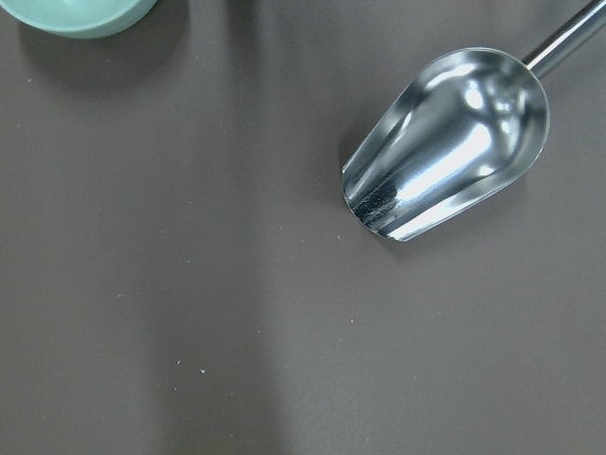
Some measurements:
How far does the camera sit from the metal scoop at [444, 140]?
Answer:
About 0.34 m.
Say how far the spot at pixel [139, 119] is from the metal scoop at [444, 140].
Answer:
About 0.23 m.
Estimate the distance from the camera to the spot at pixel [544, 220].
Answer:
About 0.37 m.
